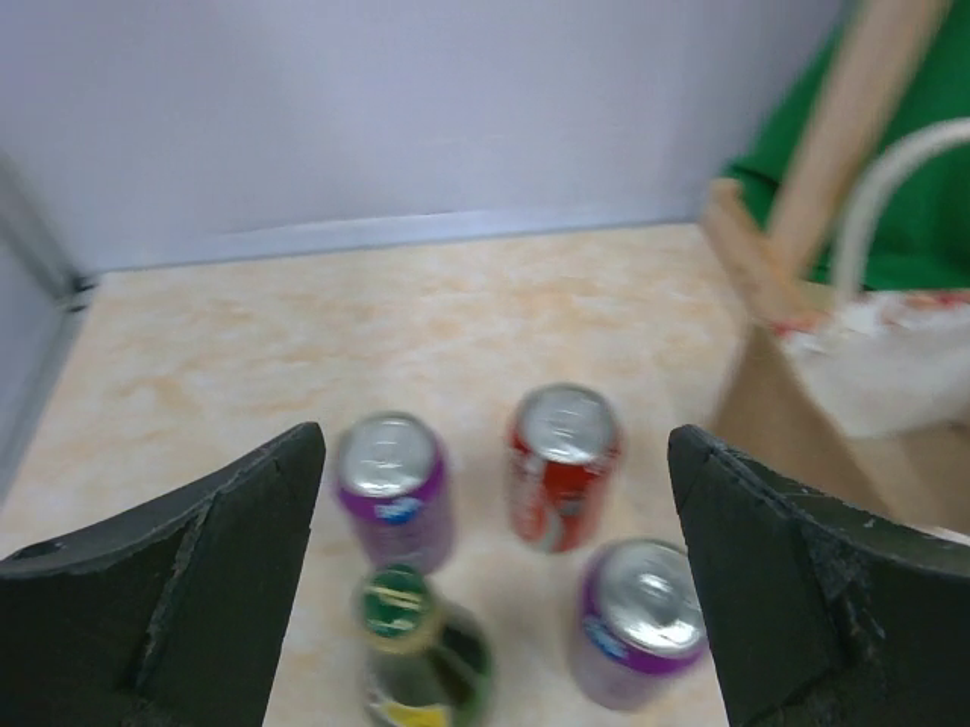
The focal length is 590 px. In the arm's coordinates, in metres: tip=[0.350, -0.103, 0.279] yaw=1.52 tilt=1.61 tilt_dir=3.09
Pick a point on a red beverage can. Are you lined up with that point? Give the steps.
Red beverage can: at (564, 439)
Spot straight below the gripper: (504, 699)
Offset right in the image ≈ 0.033 m
Offset up in the image ≈ 0.100 m
Image right, in the arm's axes = (cos(yaw), sin(yaw)) = (cos(1.52), sin(1.52)) = (0.051, 0.999)
Image up, in the arm's axes = (-sin(yaw), cos(yaw)) = (-0.999, 0.051)
Move = offset right × image right + offset up × image up = 0.033 × (0.051, 0.999) + 0.100 × (-0.999, 0.051) = (-0.098, 0.038) m
Target = tip + move = (0.350, -0.103) + (-0.098, 0.038) = (0.252, -0.065) m
Length of the move = √((-0.098)² + 0.038²) = 0.105 m
Lined up (within 0.02 m)? 0.105 ≥ 0.02, so no
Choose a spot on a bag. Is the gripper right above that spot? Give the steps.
Bag: at (846, 397)
Spot straight below the gripper: (504, 699)
Offset right in the image ≈ 0.222 m
Offset up in the image ≈ 0.158 m
Image right, in the arm's axes = (cos(yaw), sin(yaw)) = (cos(1.52), sin(1.52)) = (0.051, 0.999)
Image up, in the arm's axes = (-sin(yaw), cos(yaw)) = (-0.999, 0.051)
Move = offset right × image right + offset up × image up = 0.222 × (0.051, 0.999) + 0.158 × (-0.999, 0.051) = (-0.147, 0.230) m
Target = tip + move = (0.350, -0.103) + (-0.147, 0.230) = (0.203, 0.127) m
Length of the move = √((-0.147)² + 0.230²) = 0.273 m
Lined up (within 0.02 m)? 0.273 ≥ 0.02, so no
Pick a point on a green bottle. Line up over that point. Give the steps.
Green bottle: at (449, 652)
Spot straight below the gripper: (504, 699)
Offset right in the image ≈ -0.020 m
Offset up in the image ≈ -0.013 m (measured parallel to the ground, though from here the point appears above the landing spot)
Image right, in the arm's axes = (cos(yaw), sin(yaw)) = (cos(1.52), sin(1.52)) = (0.051, 0.999)
Image up, in the arm's axes = (-sin(yaw), cos(yaw)) = (-0.999, 0.051)
Move = offset right × image right + offset up × image up = -0.020 × (0.051, 0.999) + (-0.013) × (-0.999, 0.051) = (0.012, -0.021) m
Target = tip + move = (0.350, -0.103) + (0.012, -0.021) = (0.362, -0.124) m
Length of the move = √(0.012² + (-0.021)²) = 0.024 m
Lined up before the move (within 0.02 m)? 0.024 ≥ 0.02, so no
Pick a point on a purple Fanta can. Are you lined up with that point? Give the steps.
Purple Fanta can: at (391, 470)
Spot straight below the gripper: (504, 699)
Offset right in the image ≈ -0.058 m
Offset up in the image ≈ 0.081 m
Image right, in the arm's axes = (cos(yaw), sin(yaw)) = (cos(1.52), sin(1.52)) = (0.051, 0.999)
Image up, in the arm's axes = (-sin(yaw), cos(yaw)) = (-0.999, 0.051)
Move = offset right × image right + offset up × image up = -0.058 × (0.051, 0.999) + 0.081 × (-0.999, 0.051) = (-0.084, -0.054) m
Target = tip + move = (0.350, -0.103) + (-0.084, -0.054) = (0.266, -0.157) m
Length of the move = √((-0.084)² + (-0.054)²) = 0.100 m
Lined up (within 0.02 m)? 0.100 ≥ 0.02, so no
